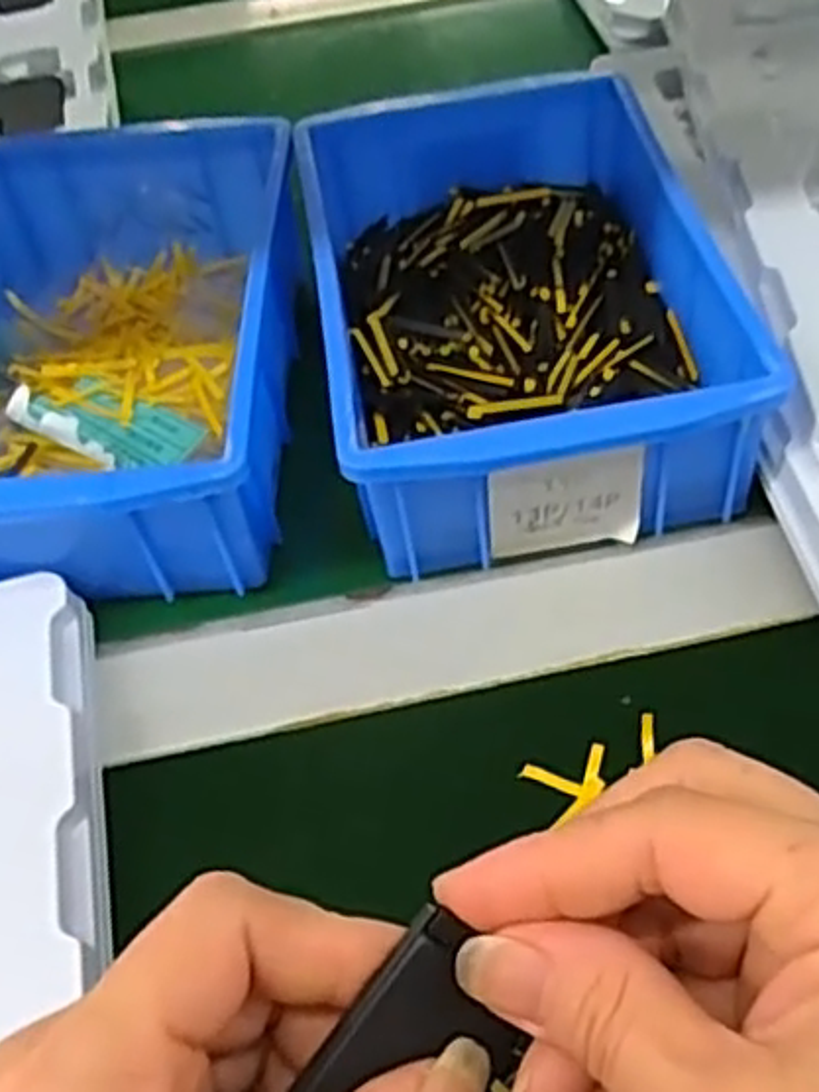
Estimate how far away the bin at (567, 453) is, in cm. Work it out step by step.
Edges: (504, 84), (587, 543)
True size ≈ 16.8 cm
Size in pixels = √((587 − 504)² + (543 − 84)²) = 466 px
Focal length ≈ 1120 px
Distance from the camera = focal length × true size / size in pixels = 1120 × 16.8 / 466 = 40.4 cm
